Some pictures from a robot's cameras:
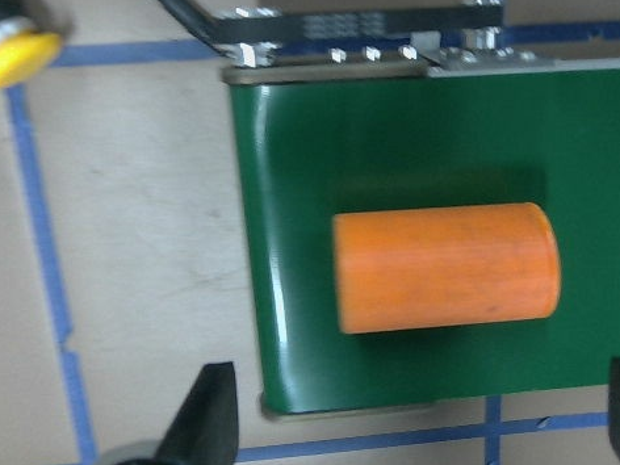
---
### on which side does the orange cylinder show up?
Right

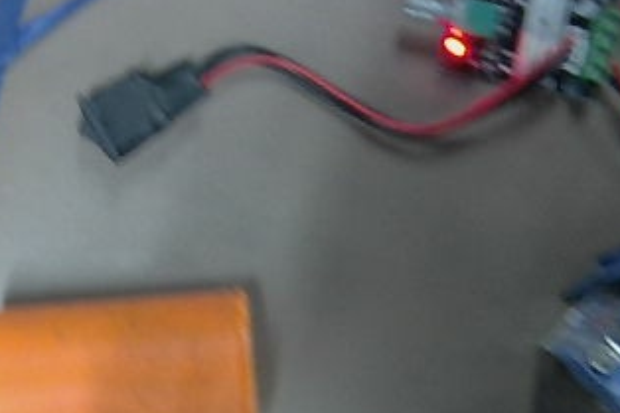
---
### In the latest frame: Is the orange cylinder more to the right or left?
Left

